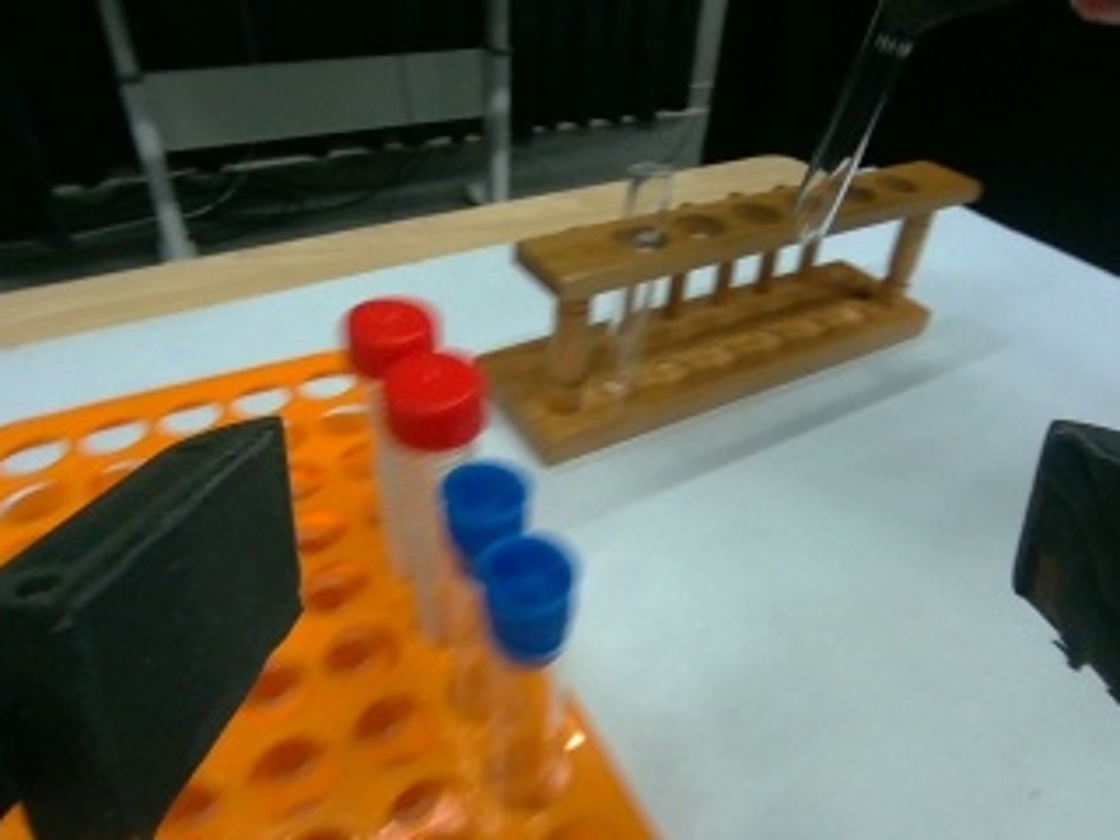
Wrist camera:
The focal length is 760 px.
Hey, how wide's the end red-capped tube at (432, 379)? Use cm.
about 2 centimeters

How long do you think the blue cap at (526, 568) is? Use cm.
about 2 centimeters

